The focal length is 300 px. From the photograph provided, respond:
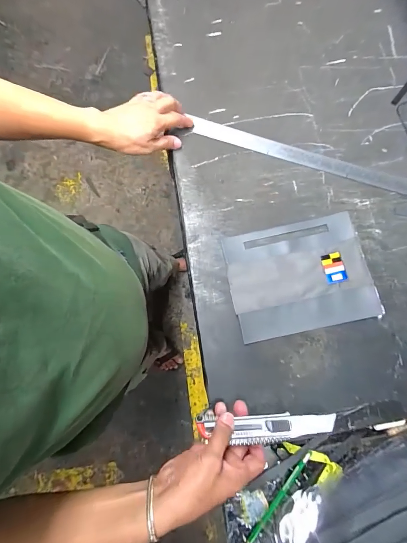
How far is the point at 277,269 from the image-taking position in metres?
0.49

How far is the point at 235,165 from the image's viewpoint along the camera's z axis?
52.7 centimetres

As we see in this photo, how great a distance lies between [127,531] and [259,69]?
2.429 feet

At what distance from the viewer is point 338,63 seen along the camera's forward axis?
58.0 centimetres

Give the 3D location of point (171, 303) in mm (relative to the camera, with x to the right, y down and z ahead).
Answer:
(-149, 147, 1366)

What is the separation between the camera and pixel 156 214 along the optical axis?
1.45 metres

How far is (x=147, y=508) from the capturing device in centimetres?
31.8

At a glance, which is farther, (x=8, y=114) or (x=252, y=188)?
(x=252, y=188)

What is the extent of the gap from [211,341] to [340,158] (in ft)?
1.30

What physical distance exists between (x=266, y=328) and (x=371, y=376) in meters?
0.17

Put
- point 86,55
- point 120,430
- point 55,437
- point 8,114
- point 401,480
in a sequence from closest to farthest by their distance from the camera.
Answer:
point 55,437 < point 8,114 < point 401,480 < point 120,430 < point 86,55

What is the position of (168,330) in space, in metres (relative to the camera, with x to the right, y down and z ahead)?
(-0.147, 0.248, 1.247)

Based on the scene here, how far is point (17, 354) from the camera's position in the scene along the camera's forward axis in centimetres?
21.8

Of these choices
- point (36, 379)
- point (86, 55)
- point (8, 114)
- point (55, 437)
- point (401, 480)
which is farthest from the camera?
point (86, 55)

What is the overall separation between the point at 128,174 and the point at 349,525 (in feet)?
4.90

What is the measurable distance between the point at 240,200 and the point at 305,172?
13.0 centimetres

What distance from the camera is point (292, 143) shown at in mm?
542

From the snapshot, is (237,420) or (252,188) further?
(252,188)

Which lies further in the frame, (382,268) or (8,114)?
(382,268)

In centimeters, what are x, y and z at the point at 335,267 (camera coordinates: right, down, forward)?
(21.5, -0.7, 48.4)

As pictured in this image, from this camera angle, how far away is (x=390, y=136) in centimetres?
54.7

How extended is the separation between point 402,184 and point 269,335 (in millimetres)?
356

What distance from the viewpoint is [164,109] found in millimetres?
498
